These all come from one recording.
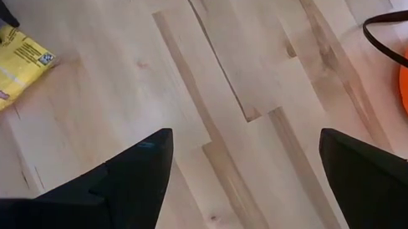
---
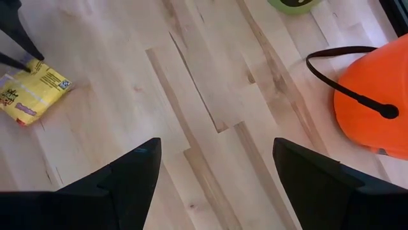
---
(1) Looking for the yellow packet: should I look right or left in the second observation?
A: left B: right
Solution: A
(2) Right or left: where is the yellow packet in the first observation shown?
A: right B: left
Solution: B
